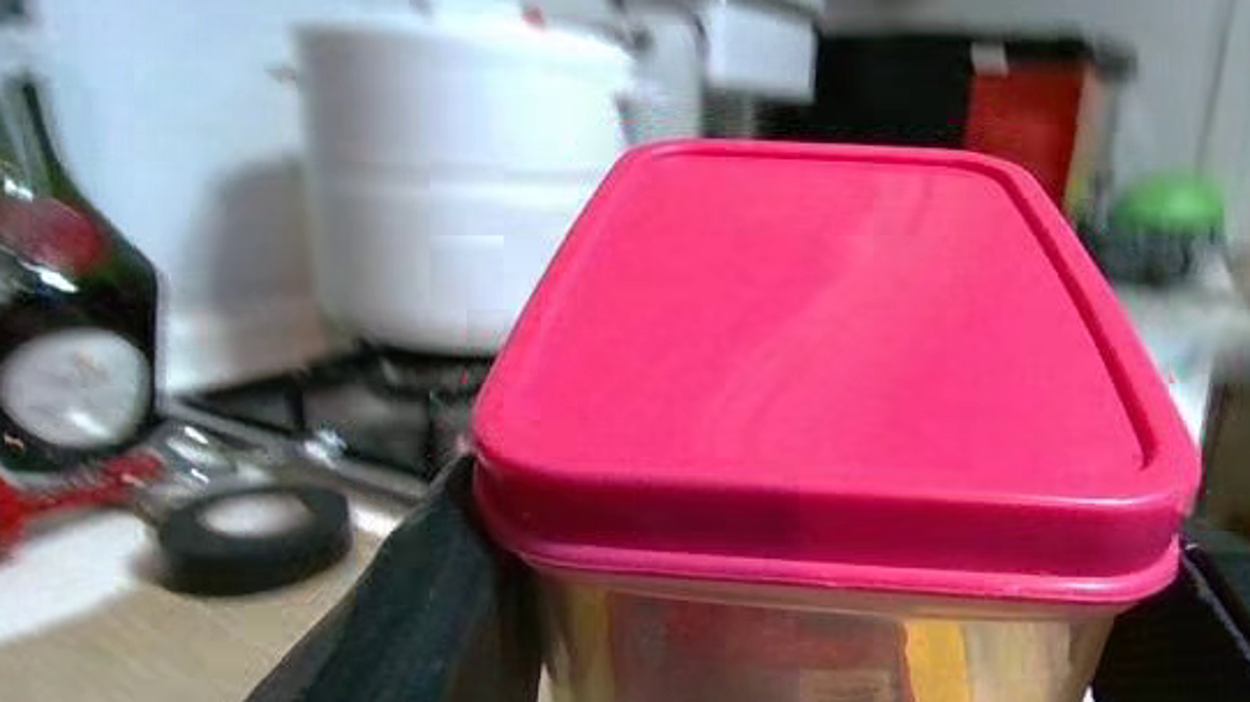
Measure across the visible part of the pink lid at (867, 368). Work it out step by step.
Actual span ≈ 5.8 cm
Opposite edges: (506, 347), (1163, 386)
Span in the image = √((1163 - 506)² + (386 - 347)²) = 658 px
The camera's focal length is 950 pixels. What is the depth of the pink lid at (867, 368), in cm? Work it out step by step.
Depth = focal length · actual span / span in the image = 950 · 5.8 / 658 = 8.4 cm
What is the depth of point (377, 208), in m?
0.48
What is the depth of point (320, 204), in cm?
49.3
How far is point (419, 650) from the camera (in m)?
0.06
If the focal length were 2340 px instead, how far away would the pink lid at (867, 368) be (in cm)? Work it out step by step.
Depth = focal length · actual span / span in the image = 2340 · 5.8 / 658 = 20.6 cm
